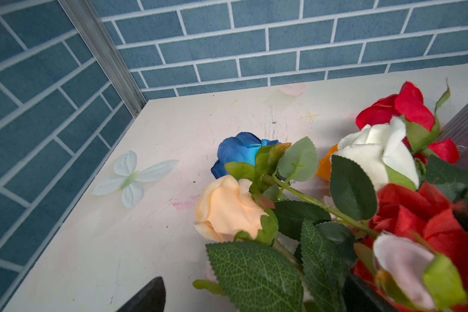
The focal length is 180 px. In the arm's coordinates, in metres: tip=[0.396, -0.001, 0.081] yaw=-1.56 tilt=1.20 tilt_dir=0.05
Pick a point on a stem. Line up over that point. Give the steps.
Stem: pixel (306, 198)
Going straight down, the gripper lands at: (261, 310)
Gap right in the picture ≈ 0.038 m
Gap up in the picture ≈ 0.047 m
Picture right, in the arm's axes = (cos(yaw), sin(yaw)) = (cos(-1.56), sin(-1.56)) = (0.011, -1.000)
Picture up, in the arm's axes = (-sin(yaw), cos(yaw)) = (1.000, 0.011)
Move = gap right × picture right + gap up × picture up = 0.038 × (0.011, -1.000) + 0.047 × (1.000, 0.011) = (0.047, -0.037) m
Goal = tip + move = (0.396, -0.001) + (0.047, -0.037) = (0.443, -0.038) m
Length of the move = √(0.047² + (-0.037)²) = 0.060 m
Lined up before the move (within 0.02 m)? 0.060 ≥ 0.02, so no
